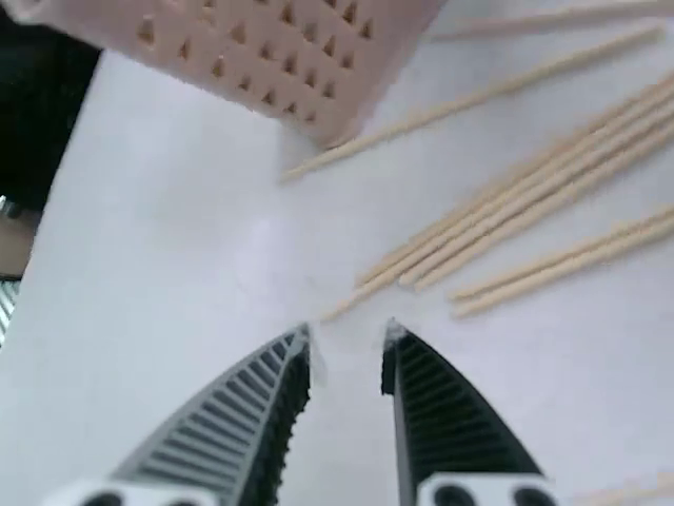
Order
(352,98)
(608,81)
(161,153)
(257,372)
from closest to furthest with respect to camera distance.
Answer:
(257,372)
(608,81)
(352,98)
(161,153)

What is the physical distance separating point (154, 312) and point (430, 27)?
244 mm

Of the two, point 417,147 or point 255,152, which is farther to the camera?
point 255,152

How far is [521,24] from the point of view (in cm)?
20.4

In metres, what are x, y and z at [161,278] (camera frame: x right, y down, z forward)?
(-0.111, 0.021, 0.322)

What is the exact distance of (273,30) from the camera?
18.3 centimetres

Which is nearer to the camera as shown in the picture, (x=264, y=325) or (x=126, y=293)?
(x=264, y=325)

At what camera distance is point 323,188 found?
0.833 ft

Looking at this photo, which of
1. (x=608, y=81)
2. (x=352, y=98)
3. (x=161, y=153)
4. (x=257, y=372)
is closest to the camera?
(x=257, y=372)

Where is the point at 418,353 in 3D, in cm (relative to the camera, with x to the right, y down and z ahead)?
(2.4, 2.7, 12.4)

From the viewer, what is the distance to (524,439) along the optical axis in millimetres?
204

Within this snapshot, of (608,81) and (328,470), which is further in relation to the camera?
(328,470)

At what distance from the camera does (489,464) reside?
86 mm

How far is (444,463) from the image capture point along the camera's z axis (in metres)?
0.086

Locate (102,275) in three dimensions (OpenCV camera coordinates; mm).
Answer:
(-168, 21, 358)

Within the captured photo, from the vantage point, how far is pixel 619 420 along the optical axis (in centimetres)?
18.5

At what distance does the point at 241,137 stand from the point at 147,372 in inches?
6.86

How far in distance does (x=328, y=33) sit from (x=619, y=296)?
0.519 ft

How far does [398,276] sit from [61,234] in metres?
0.297

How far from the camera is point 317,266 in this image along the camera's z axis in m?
0.256

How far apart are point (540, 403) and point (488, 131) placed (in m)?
0.118

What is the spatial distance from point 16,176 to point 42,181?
29 millimetres

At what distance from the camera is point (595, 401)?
190 mm
